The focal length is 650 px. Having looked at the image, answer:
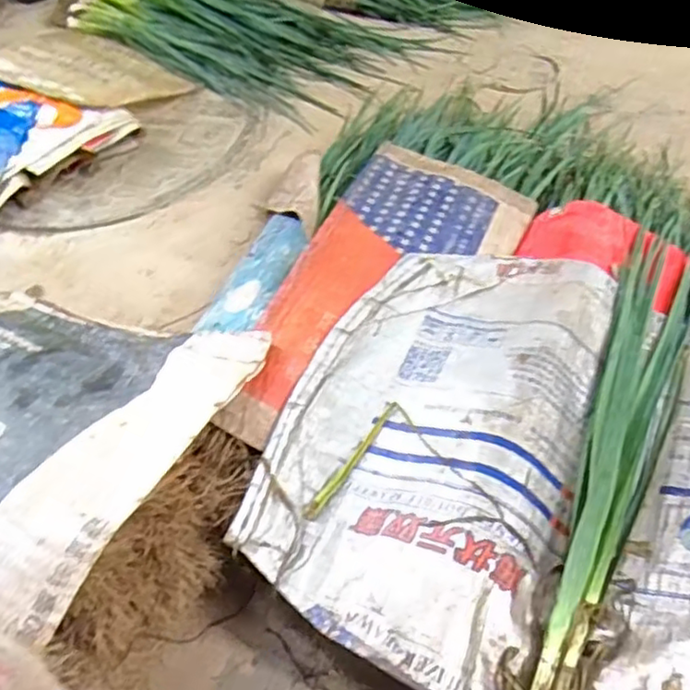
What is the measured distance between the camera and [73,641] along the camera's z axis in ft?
1.988

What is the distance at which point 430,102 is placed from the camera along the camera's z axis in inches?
51.71

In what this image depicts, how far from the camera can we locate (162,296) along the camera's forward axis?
1045 mm

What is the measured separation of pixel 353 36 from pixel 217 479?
121.5 cm

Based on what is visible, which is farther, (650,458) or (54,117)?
(54,117)

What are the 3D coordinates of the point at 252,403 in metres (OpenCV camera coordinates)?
(-0.104, 0.065, 0.729)

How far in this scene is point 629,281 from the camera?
831 mm

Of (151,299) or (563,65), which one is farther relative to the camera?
(563,65)

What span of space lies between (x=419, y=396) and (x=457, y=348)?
0.083m

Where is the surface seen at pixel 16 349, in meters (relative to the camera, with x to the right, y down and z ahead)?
(-0.417, 0.005, 0.820)

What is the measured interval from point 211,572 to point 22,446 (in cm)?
23.5

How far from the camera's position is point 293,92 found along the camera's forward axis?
1.407 meters

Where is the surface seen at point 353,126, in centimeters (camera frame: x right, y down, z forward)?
(1.8, -44.1, 131.6)

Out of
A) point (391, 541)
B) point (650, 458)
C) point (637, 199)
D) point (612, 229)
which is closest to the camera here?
point (391, 541)

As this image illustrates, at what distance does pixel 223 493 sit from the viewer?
68.4 cm

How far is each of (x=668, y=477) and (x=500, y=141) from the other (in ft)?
2.196

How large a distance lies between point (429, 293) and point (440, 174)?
0.252 metres

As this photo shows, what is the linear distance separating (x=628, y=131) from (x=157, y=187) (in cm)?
90.9

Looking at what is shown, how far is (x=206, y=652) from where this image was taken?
2.294 ft

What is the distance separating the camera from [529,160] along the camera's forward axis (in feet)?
3.705

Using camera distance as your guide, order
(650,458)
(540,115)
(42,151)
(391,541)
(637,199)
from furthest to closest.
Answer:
1. (540,115)
2. (42,151)
3. (637,199)
4. (650,458)
5. (391,541)

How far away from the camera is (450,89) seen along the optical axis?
1355mm

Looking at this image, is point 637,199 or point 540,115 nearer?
point 637,199
